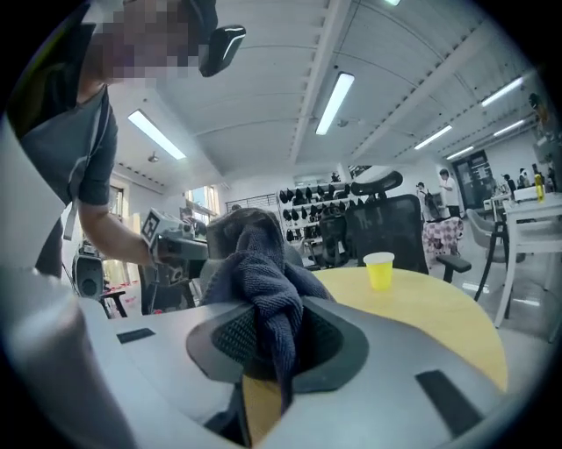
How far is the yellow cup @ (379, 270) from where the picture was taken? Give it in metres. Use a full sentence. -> The yellow cup @ (379, 270) is at a depth of 0.24 m.
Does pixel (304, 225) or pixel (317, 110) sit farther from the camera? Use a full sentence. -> Of the two, pixel (304, 225) and pixel (317, 110), the farther is pixel (304, 225).
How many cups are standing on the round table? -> One
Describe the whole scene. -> A gripper holds a bunched dark blue cloth in front of a round, light wood-coloured table with a yellow cup on it. A person in a dark top leans in on the left, with their face blurred out. Behind are black office chairs, racks of dark items and a white room lit by long ceiling lights.
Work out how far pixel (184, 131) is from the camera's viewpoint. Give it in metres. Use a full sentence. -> Pixel (184, 131) is at a depth of 1.51 m.
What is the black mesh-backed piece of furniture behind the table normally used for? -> Sitting on
